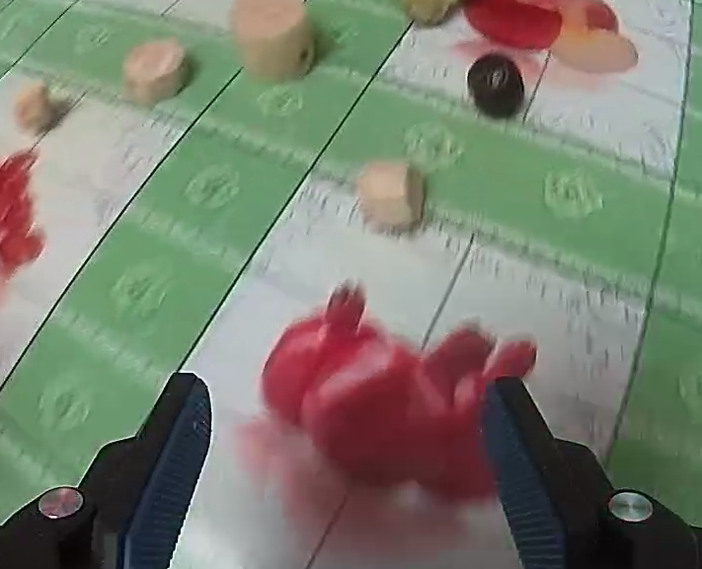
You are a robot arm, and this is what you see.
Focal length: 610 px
Operator: distance from camera to point <431, 364>? A rough figure will do. Write numbers in words.
Robot: Nineteen centimetres.
Operator: State how much farther from the camera point <93, 137> is than point <384, 487>. A rough figure will do. Write numbers in words.
Robot: Seven centimetres.
Operator: For my depth test, please say which of point <339, 560> and point <31, 380> is the farther object.
Robot: Point <31, 380>.
Operator: distance camera point <117, 302>
A rough figure will do. Write numbers in words.
Robot: Twenty-one centimetres.
Operator: What's the camera depth reading for point <443, 425>? A rough figure will do. Write numbers in words.
Robot: Eighteen centimetres.
Operator: Could you tell me how far apart point <31, 380> and point <384, 487> really are? A rough figure will do. Write numbers in words.
Robot: Thirteen centimetres.
